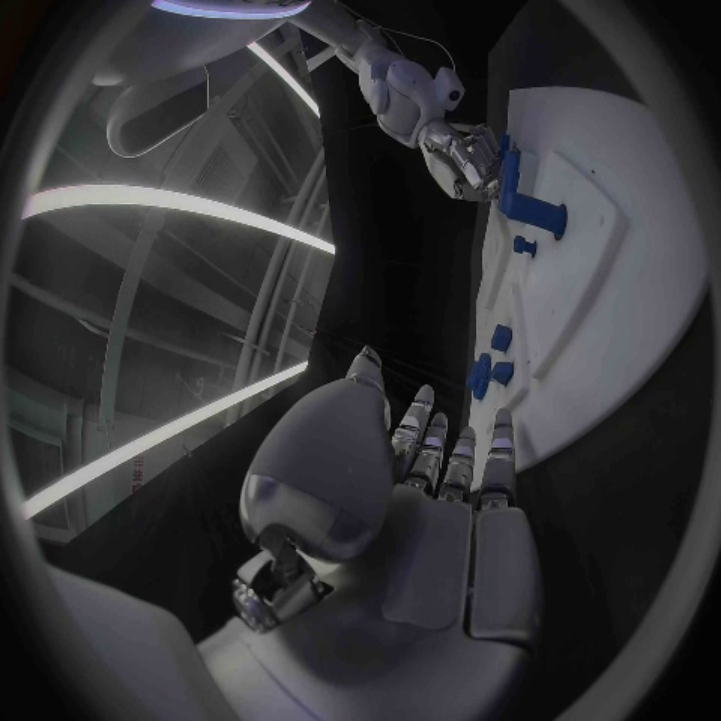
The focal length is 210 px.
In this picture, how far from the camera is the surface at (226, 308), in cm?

191.6cm.

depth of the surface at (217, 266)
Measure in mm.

1827mm.

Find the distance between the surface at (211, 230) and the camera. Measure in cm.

167.4cm.

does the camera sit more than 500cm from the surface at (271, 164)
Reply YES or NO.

NO.

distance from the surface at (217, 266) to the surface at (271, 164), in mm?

1405mm.

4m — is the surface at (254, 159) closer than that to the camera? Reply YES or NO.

YES.

